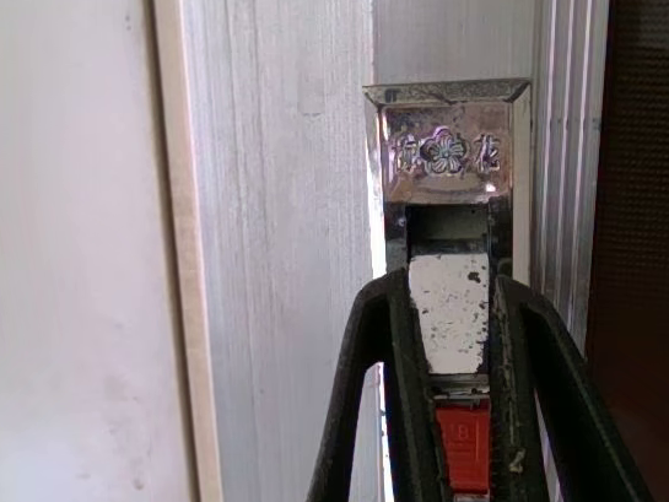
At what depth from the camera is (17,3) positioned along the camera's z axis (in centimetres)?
39.3

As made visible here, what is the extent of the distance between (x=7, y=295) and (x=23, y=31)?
0.455 feet

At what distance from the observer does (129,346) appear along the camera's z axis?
427mm

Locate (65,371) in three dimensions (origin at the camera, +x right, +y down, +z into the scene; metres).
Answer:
(-0.148, 0.067, 0.443)

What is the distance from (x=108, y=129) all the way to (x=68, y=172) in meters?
0.034

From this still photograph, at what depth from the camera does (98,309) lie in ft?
1.400

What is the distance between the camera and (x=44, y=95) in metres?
0.402

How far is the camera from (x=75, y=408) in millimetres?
448

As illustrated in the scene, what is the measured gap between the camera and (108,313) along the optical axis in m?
0.426

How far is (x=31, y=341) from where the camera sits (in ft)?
1.458

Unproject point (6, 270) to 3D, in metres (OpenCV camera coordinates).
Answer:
(-0.175, 0.011, 0.436)

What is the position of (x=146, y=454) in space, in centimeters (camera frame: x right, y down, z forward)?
(-10.5, 11.4, 44.2)

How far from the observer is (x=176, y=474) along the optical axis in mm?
440

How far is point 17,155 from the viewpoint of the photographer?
16.36 inches
